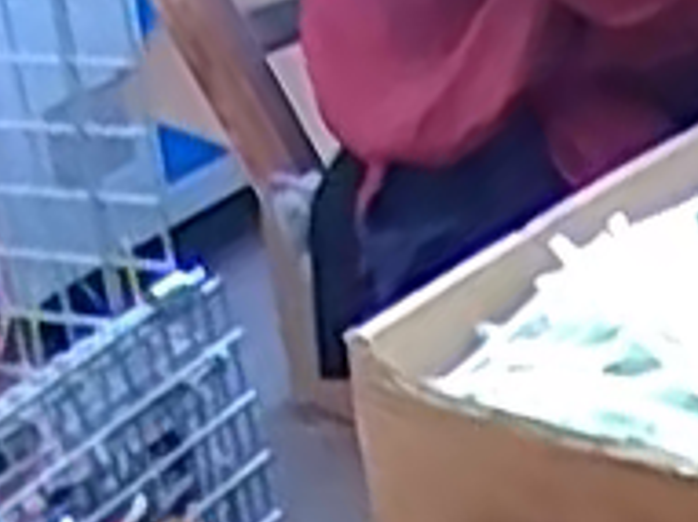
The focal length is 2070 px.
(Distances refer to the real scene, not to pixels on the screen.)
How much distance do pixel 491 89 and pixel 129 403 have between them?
42.0cm

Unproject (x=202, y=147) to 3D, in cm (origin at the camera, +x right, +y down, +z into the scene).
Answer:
(-14.0, -10.9, 202.7)

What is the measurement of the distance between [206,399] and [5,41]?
0.285 meters

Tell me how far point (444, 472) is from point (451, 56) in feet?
1.619

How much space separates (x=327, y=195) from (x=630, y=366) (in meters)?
0.590

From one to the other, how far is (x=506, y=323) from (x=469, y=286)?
1.7 cm

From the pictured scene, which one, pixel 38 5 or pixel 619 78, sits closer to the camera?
pixel 619 78

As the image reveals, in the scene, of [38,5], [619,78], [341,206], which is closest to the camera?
[619,78]

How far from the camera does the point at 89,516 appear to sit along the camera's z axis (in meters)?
1.407

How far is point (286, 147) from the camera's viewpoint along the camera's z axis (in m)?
1.302

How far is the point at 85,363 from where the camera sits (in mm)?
1378

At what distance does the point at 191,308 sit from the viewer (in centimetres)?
143.2

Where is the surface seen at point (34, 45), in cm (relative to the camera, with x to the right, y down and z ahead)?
(-20.9, -14.3, 142.3)

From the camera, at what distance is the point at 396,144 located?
115.0 centimetres

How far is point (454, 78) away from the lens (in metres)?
1.115

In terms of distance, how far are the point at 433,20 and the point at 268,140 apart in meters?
0.226

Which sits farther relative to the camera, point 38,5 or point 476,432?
point 38,5

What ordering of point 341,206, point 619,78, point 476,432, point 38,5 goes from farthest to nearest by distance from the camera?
point 38,5 → point 341,206 → point 619,78 → point 476,432

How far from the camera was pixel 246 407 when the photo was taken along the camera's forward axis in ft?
4.781

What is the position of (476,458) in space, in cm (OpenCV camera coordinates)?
(3.9, 6.1, 63.6)

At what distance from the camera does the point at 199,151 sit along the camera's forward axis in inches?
79.56

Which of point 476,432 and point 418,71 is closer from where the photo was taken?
point 476,432

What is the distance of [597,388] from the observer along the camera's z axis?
63.8cm
